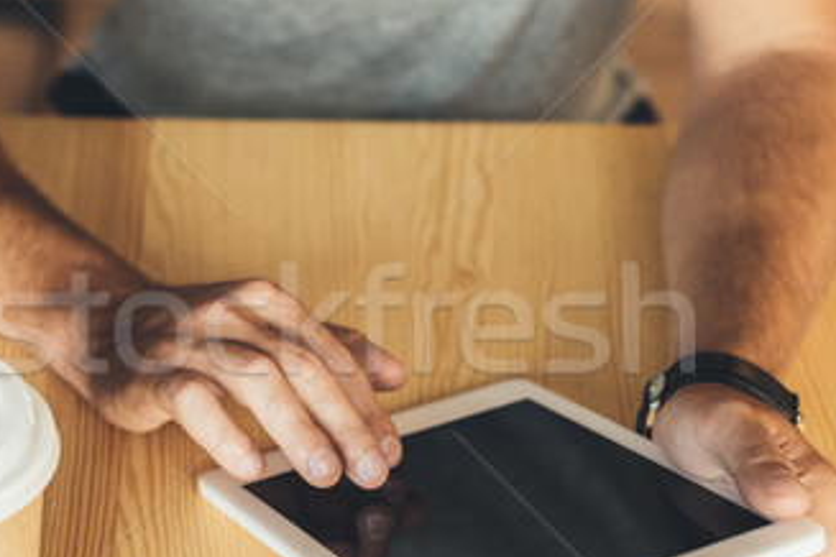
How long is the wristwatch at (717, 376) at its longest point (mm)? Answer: It comes to about 68 millimeters.
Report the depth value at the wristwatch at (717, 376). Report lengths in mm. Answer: 1006 millimeters.
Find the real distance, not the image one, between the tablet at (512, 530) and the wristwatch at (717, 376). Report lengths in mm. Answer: Best guess: 146 millimeters.
